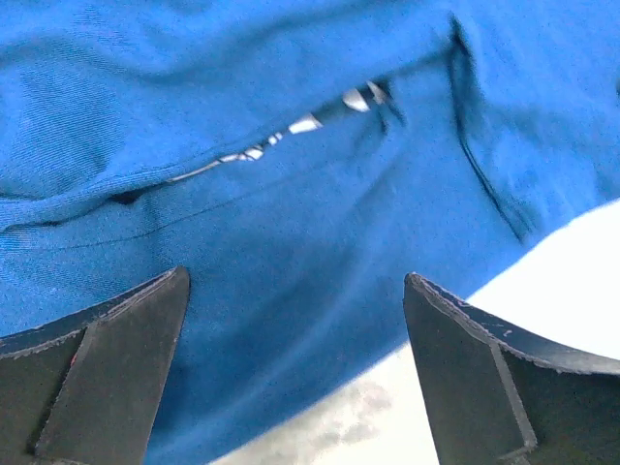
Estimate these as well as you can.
1. Along the viewing direction, how far away is pixel column 269, row 252?
A: 1.1 in B: 1.9 in C: 3.5 in D: 6.3 in
D
2. depth of pixel column 541, row 56
A: 34.4 in B: 7.4 in C: 20.7 in D: 12.4 in
B
3. Which sits in front relative to the camera, pixel column 394, row 384 or pixel column 66, row 50?
A: pixel column 394, row 384 B: pixel column 66, row 50
B
4. What is the Euclidean distance between pixel column 394, row 384 and pixel column 66, row 50?
A: 1.7 in B: 0.8 in C: 7.8 in D: 3.6 in
C
5. What is the range offset of pixel column 148, row 171 behind pixel column 36, row 418?
A: 2.6 in B: 5.3 in
A
6. Determine the distance from pixel column 505, row 133 to pixel column 148, row 171.
A: 11.9 in B: 3.6 in C: 6.6 in D: 2.0 in
C
7. How far away from the viewer does pixel column 505, row 133 sit?
A: 2.9 in B: 1.8 in C: 7.4 in D: 4.6 in
C
8. For the log: distance between pixel column 269, row 252 and pixel column 36, row 418?
A: 1.2 in B: 3.9 in C: 2.1 in D: 7.3 in
B
